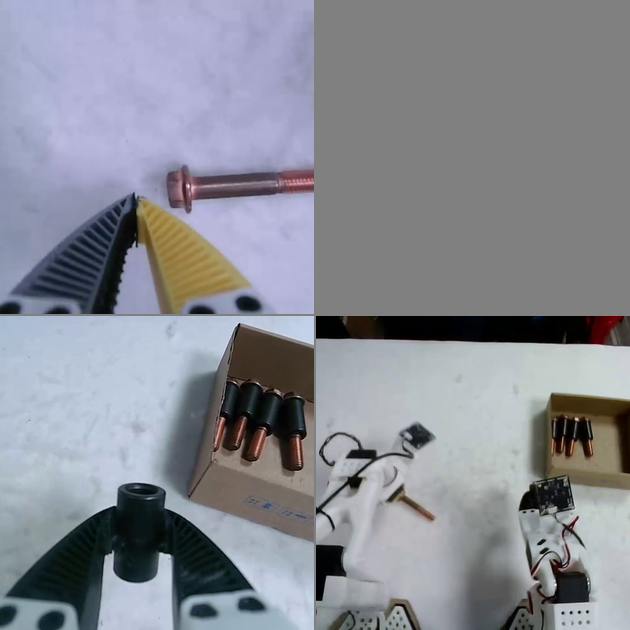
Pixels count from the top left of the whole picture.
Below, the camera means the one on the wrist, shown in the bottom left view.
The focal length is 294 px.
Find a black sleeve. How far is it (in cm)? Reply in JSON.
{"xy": [140, 528], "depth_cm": 12.3}
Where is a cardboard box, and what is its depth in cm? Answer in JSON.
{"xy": [279, 496], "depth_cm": 17.7}
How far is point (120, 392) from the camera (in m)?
0.258
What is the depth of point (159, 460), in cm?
22.6
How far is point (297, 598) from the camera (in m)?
0.188
